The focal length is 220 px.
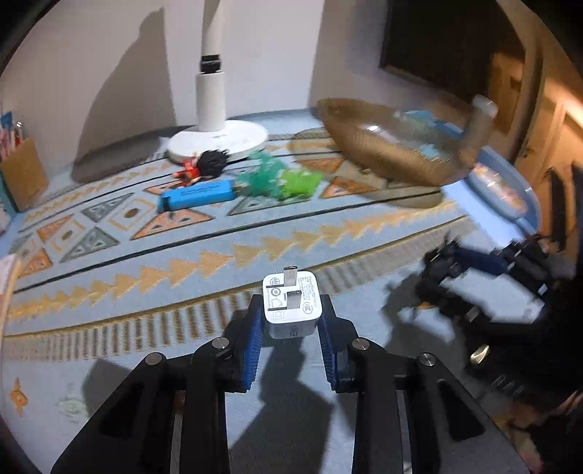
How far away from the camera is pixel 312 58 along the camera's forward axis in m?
0.335

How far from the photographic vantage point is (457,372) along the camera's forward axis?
11.3cm

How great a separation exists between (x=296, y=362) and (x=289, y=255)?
85 millimetres

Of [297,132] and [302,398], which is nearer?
[302,398]

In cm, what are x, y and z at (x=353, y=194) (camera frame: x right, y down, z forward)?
(7.5, -5.7, 25.1)

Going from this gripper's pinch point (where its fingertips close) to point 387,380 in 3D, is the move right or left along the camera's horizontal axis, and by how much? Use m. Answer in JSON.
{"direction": "right", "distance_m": 0.031}

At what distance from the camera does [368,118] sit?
14.69 inches

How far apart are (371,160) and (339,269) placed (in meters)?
0.149

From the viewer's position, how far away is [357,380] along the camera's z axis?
0.063 meters

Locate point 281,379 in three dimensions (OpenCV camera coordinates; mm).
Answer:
(-4, 80, 114)

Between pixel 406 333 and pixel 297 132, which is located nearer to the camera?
pixel 406 333

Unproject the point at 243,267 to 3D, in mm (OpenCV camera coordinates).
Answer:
(-34, 18, 168)

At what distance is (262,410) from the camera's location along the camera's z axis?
0.100 m

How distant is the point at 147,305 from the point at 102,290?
52 millimetres

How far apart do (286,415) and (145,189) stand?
0.271 meters

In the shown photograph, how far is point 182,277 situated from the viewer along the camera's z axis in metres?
0.155

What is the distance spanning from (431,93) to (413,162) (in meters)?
0.546

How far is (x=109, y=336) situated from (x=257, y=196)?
192 millimetres

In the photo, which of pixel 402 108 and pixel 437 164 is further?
pixel 402 108

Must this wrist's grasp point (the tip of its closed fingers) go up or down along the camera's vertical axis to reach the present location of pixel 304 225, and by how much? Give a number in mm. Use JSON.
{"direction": "up", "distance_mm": 51}

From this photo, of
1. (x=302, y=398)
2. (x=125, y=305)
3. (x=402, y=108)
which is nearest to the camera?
(x=302, y=398)

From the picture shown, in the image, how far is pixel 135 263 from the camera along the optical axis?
0.514 feet

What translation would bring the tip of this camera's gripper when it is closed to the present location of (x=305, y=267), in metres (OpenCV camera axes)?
(0.013, -0.016, 0.042)

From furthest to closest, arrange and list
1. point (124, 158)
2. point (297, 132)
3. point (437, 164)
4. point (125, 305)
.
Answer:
point (297, 132)
point (124, 158)
point (437, 164)
point (125, 305)

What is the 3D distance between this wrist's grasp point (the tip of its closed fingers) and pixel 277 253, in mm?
57

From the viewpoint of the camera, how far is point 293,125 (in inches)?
15.50

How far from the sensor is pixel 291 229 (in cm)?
20.1
